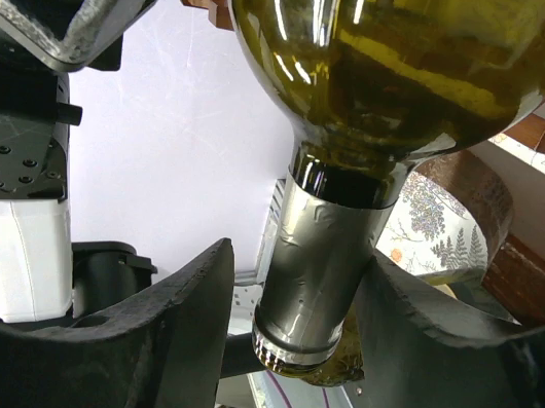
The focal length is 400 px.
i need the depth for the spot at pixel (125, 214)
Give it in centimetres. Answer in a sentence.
The estimated depth of the spot at pixel (125, 214) from the camera is 80.9 cm.
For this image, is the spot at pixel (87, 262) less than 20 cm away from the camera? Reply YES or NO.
NO
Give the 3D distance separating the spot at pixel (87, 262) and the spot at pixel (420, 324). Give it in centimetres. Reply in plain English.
Straight-line distance, the spot at pixel (87, 262) to the spot at pixel (420, 324): 39.9 cm.
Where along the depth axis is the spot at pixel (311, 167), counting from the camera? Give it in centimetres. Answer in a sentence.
Relative to the camera, the spot at pixel (311, 167) sits at a depth of 9.7 cm.
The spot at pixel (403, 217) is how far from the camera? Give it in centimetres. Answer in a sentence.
The camera is separated from the spot at pixel (403, 217) by 49.7 cm.
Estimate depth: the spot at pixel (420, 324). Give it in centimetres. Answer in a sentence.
The distance between the lens and the spot at pixel (420, 324) is 6.9 cm.
